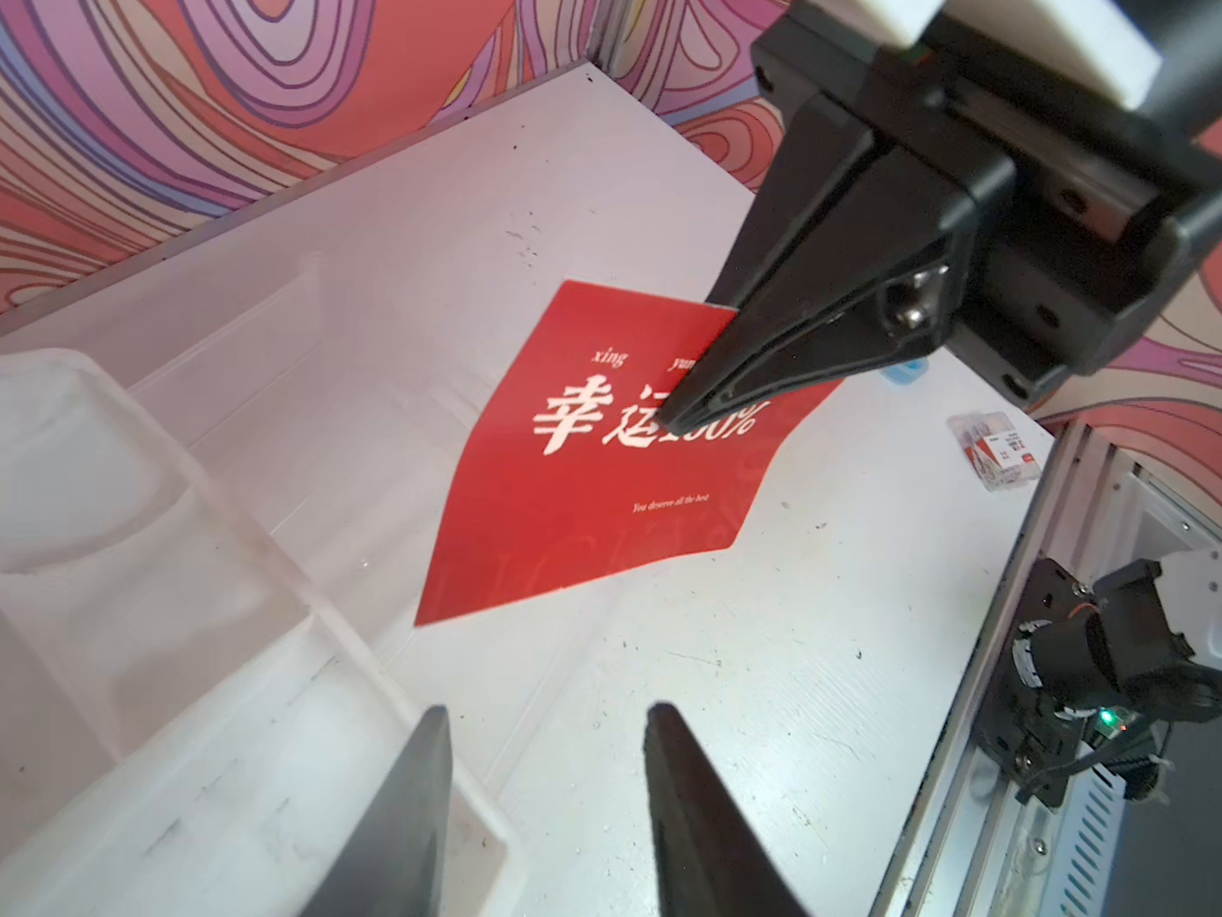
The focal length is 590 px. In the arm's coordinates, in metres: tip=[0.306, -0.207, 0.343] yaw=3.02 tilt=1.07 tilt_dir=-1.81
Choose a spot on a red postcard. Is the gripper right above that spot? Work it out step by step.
Red postcard: at (585, 493)
Going straight down, the gripper lands at: (433, 800)
Offset right in the picture ≈ 0.022 m
Offset up in the picture ≈ 0.067 m
Picture right, in the arm's axes = (cos(yaw), sin(yaw)) = (cos(3.02), sin(3.02)) = (-0.993, 0.121)
Picture up, in the arm's axes = (-sin(yaw), cos(yaw)) = (-0.121, -0.993)
Move = offset right × picture right + offset up × picture up = 0.022 × (-0.993, 0.121) + 0.067 × (-0.121, -0.993) = (-0.030, -0.064) m
New position = tip + move = (0.306, -0.207) + (-0.030, -0.064) = (0.276, -0.271) m
Distance to move = √((-0.030)² + (-0.064)²) = 0.071 m
Lined up (within 0.02 m)? 0.071 ≥ 0.02, so no
